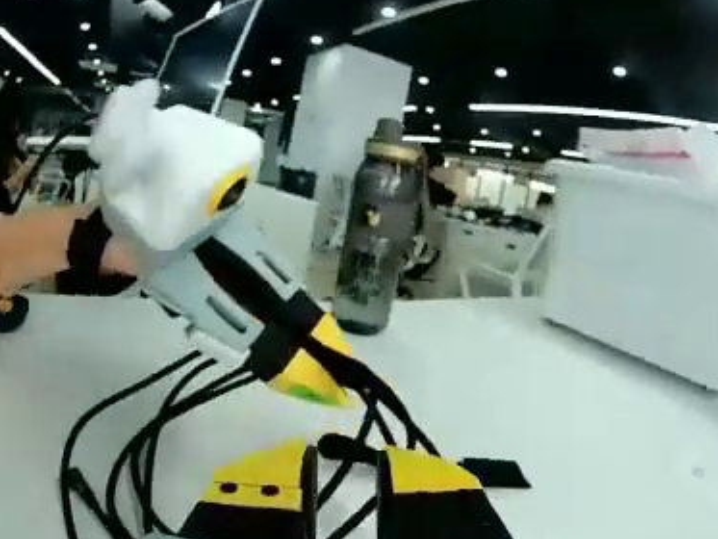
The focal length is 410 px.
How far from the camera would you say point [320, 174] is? 464.4 cm, roughly.
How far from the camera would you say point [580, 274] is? 59.1 cm, roughly.
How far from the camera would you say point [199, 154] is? 16.2 cm, roughly.
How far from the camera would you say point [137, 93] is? 15.1 cm, roughly.
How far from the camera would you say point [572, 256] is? 60.0 cm, roughly.
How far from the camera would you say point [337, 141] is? 468.0 cm, roughly.
